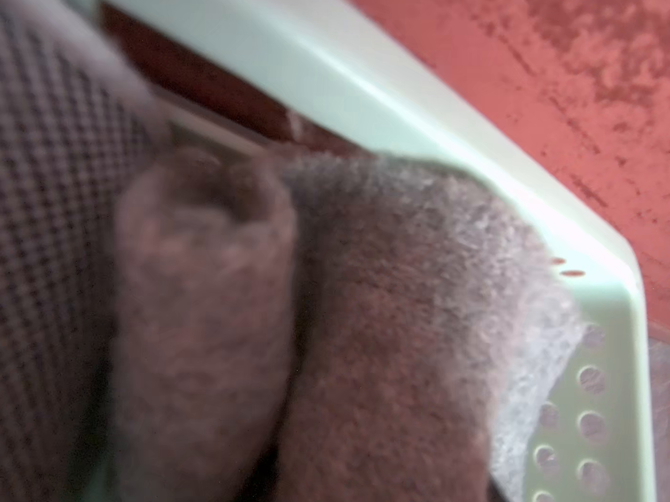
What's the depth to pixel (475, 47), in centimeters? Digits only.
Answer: 8.4
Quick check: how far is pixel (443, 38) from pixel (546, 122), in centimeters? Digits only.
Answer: 4.8
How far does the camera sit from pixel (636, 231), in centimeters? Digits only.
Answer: 15.6
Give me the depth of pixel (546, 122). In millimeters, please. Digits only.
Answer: 102
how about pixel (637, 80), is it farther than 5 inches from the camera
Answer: no
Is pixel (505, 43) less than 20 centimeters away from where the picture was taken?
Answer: yes
